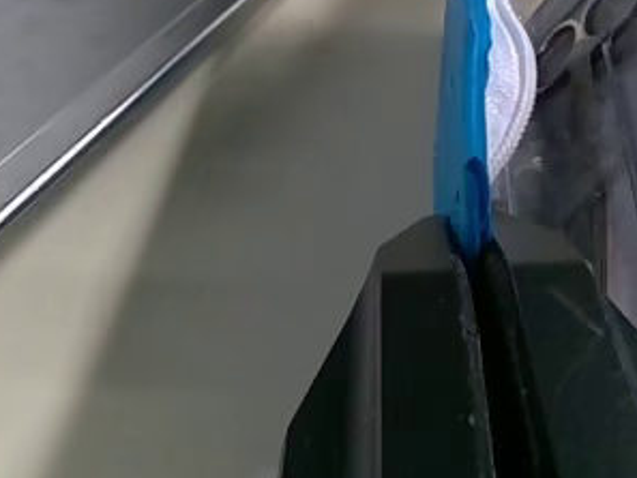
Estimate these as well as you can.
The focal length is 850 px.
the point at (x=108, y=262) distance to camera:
0.182 m
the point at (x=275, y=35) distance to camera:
0.254 m
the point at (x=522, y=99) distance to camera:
0.113 m
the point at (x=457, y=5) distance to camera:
0.118 m
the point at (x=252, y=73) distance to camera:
0.236 m
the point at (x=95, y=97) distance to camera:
0.194 m
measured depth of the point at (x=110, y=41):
0.254 m
